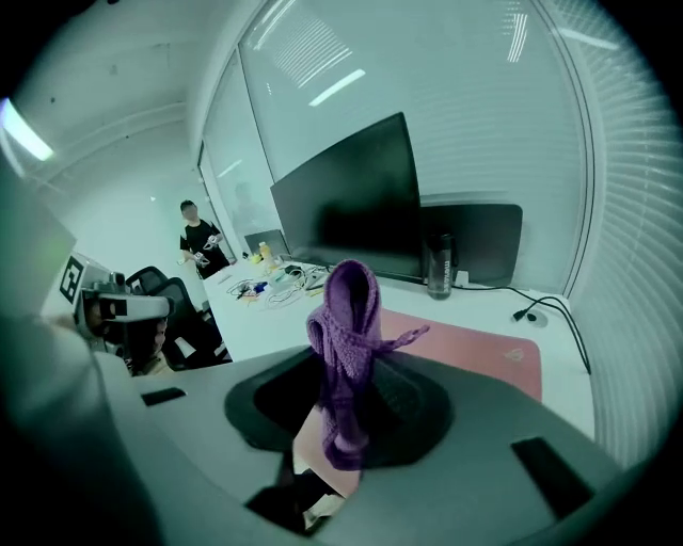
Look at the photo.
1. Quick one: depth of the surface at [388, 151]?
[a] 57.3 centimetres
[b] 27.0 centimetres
[b] 27.0 centimetres
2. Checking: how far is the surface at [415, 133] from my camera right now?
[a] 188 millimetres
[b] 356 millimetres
[b] 356 millimetres
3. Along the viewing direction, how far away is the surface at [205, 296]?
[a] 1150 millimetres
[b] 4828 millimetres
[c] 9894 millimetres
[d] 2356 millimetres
[d] 2356 millimetres
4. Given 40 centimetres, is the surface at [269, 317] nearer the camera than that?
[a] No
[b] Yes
[a] No
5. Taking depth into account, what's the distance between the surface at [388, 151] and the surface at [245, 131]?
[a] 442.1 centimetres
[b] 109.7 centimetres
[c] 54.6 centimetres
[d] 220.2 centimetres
[b] 109.7 centimetres
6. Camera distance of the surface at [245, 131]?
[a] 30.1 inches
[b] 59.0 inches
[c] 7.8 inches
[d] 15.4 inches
[a] 30.1 inches
